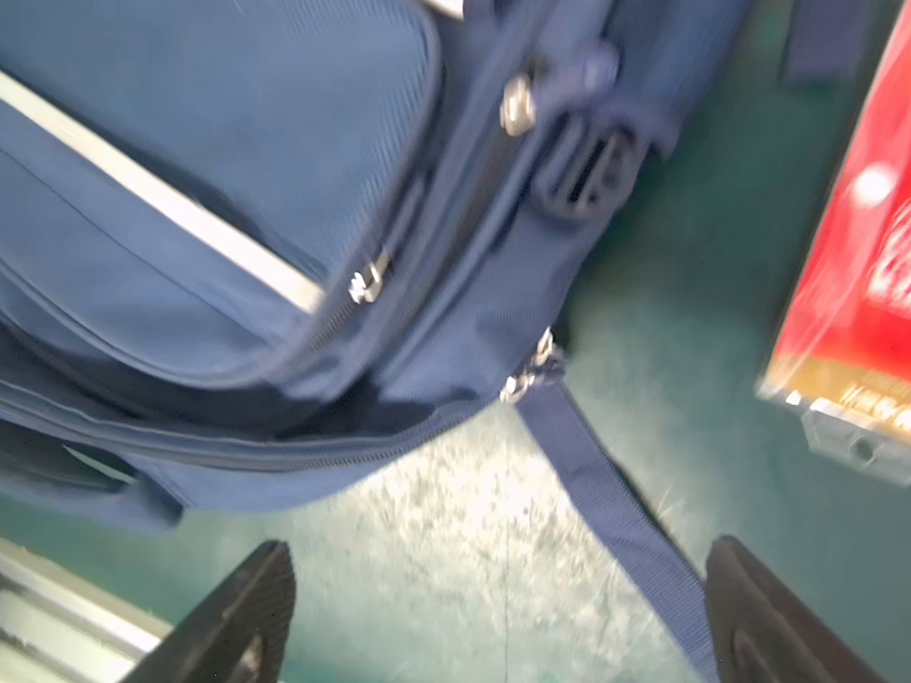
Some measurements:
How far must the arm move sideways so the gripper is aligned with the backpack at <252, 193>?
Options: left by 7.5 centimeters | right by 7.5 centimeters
left by 7.5 centimeters
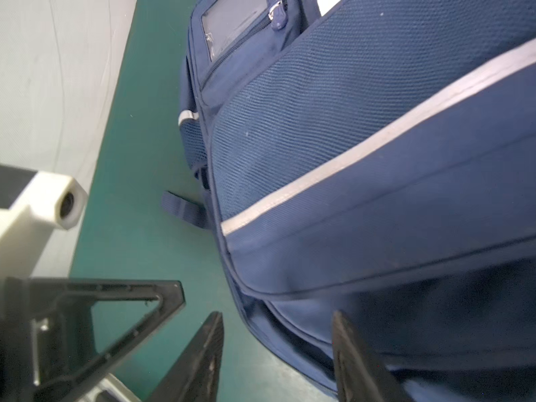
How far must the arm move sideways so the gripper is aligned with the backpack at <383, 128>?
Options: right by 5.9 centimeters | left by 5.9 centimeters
right by 5.9 centimeters
